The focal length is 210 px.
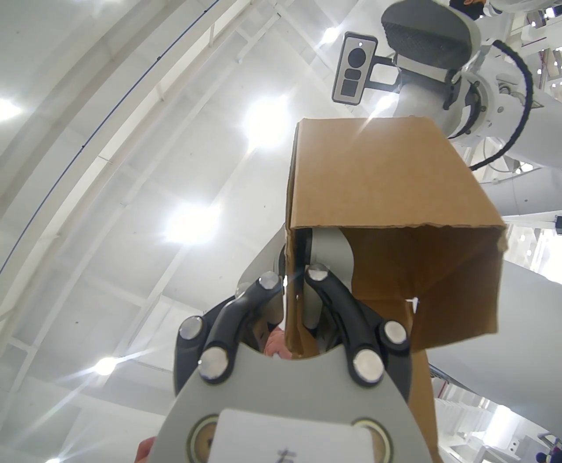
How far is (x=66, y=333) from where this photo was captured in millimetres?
3357

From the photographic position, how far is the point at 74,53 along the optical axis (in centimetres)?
260.8

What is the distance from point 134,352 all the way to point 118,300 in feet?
3.323

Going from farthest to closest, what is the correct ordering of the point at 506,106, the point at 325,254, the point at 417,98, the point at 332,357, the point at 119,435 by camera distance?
the point at 119,435, the point at 506,106, the point at 417,98, the point at 325,254, the point at 332,357

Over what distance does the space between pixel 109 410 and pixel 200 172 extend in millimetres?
4424

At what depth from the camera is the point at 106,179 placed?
3.445 meters

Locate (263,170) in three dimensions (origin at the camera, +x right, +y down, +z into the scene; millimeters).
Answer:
(-433, -1046, 4018)

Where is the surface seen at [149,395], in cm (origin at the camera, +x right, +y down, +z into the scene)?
(-249.1, 305.3, 353.9)

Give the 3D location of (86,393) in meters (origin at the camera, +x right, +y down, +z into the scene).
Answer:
(-3.522, 2.932, 3.257)

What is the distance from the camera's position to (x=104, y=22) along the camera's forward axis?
105.16 inches

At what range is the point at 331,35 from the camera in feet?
12.611

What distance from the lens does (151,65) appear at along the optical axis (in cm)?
314.1

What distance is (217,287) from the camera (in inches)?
159.64

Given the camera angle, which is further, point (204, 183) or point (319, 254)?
point (204, 183)

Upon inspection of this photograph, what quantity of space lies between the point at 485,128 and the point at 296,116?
14.013 ft

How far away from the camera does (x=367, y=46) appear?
19.9 cm

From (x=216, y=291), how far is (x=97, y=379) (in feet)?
8.352

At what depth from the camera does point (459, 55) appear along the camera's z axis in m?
0.115

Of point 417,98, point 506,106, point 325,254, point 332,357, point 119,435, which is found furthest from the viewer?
point 119,435

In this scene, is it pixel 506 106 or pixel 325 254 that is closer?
pixel 325 254

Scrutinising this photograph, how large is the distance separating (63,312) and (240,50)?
5.648 m

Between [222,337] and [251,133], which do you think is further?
[251,133]

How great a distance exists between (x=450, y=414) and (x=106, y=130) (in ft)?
25.435
